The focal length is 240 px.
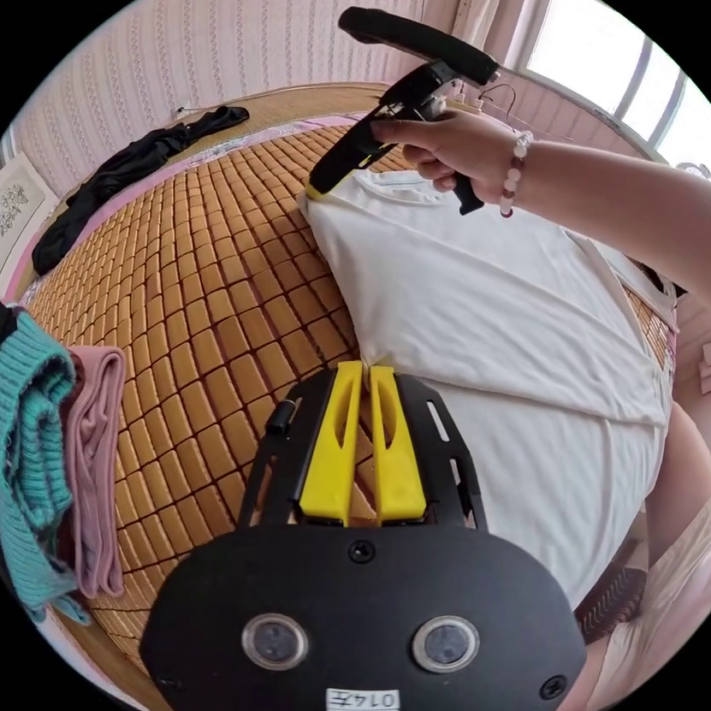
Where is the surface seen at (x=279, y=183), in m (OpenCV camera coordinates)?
(-0.121, -0.265, 0.308)

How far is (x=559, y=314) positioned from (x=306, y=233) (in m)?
0.324

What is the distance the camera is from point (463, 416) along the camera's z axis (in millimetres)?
179

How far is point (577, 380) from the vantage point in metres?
0.194

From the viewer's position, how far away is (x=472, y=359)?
19.8 centimetres

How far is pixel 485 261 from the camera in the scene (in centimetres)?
25.7

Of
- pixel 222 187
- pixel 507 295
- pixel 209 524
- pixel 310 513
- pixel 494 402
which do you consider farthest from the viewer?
pixel 222 187

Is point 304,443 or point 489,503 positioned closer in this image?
point 304,443

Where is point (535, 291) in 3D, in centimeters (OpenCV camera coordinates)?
(22.2, -8.2, 24.2)

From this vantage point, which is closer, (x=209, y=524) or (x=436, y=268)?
(x=209, y=524)

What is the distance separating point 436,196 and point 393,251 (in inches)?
6.22

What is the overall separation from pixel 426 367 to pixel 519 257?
0.235 meters

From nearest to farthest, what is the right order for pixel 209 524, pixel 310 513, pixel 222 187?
pixel 310 513 → pixel 209 524 → pixel 222 187

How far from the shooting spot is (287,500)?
0.060 m

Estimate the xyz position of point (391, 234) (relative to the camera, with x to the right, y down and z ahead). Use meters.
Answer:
(0.041, -0.144, 0.261)

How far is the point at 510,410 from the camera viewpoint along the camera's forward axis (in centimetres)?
18.2

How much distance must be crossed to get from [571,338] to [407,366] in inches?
8.78

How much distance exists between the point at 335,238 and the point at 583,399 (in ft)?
1.053

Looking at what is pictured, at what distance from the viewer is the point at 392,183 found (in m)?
0.307

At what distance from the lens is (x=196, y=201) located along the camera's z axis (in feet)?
0.955

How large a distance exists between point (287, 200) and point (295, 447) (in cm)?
33.3

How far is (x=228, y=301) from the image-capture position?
0.215m

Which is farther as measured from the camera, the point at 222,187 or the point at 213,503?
the point at 222,187
